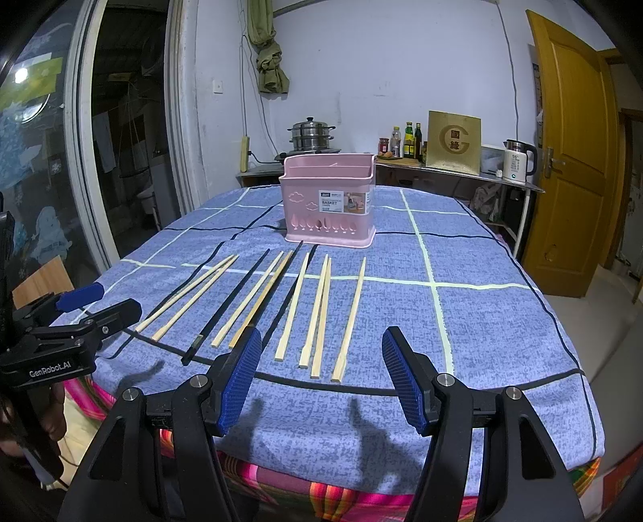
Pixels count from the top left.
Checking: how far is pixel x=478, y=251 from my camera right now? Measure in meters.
0.343 meters

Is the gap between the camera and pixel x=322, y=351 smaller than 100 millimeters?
no

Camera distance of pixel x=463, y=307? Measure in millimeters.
242 millimeters

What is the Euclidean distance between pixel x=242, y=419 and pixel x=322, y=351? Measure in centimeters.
9.2 centimeters

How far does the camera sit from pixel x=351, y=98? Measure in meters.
1.417 meters

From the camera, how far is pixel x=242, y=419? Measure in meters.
0.153 meters

